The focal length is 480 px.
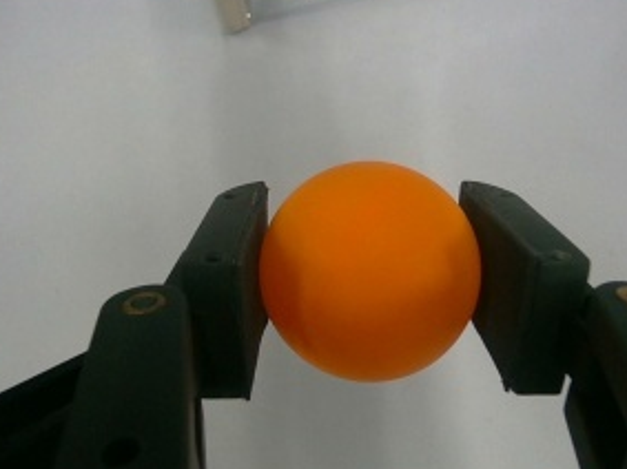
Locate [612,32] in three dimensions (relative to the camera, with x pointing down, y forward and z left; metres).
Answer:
(-0.073, 0.168, -0.107)

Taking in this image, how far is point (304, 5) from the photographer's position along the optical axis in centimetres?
18.8

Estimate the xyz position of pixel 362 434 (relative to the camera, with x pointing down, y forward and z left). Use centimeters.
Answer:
(7.6, 18.1, -1.9)

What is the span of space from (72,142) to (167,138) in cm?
4.3

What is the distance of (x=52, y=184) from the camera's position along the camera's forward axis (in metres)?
0.206

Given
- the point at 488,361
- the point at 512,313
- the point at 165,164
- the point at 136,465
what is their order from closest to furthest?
the point at 136,465, the point at 512,313, the point at 488,361, the point at 165,164

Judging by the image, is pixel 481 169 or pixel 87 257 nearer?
pixel 481 169

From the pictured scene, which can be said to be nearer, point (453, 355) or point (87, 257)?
point (453, 355)

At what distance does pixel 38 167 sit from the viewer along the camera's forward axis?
20.7 cm

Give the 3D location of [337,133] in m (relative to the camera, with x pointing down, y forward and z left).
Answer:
(-0.039, 0.185, -0.010)

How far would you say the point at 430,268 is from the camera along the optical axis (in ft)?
0.268

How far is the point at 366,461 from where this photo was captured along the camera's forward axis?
0.594ft

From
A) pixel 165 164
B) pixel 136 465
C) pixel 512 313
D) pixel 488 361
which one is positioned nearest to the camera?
pixel 136 465

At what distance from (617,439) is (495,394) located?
11.8 cm

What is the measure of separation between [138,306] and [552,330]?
0.211 feet

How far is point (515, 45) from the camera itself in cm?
17.4

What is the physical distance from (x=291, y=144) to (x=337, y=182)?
102 millimetres

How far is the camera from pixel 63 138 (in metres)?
0.205

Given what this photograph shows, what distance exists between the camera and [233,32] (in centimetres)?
19.0

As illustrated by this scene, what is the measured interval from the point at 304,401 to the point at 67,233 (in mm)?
120

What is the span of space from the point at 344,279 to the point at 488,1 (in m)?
0.146

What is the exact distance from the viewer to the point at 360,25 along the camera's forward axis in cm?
18.4

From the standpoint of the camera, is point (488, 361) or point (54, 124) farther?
point (54, 124)
